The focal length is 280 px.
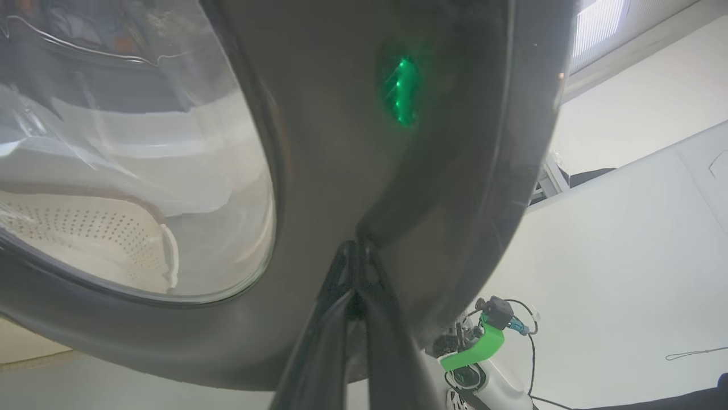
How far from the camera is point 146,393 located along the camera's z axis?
43.3cm

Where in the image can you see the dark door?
(341, 142)

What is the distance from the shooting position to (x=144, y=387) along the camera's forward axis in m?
0.44
